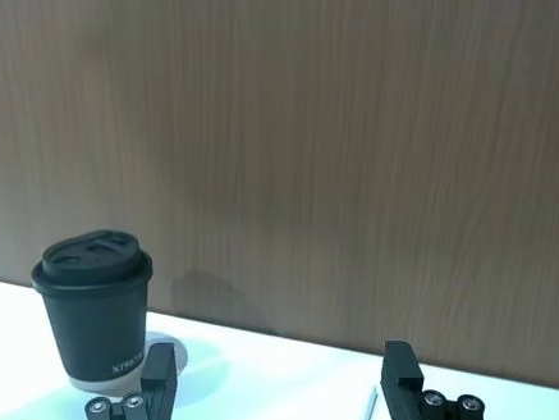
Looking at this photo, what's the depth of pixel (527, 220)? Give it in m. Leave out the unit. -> 0.390
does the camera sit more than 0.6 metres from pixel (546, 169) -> no
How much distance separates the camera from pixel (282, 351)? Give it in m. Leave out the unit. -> 0.456
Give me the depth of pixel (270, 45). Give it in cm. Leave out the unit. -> 40.0
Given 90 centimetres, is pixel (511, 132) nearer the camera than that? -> yes
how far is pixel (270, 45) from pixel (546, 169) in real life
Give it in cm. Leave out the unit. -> 22.4
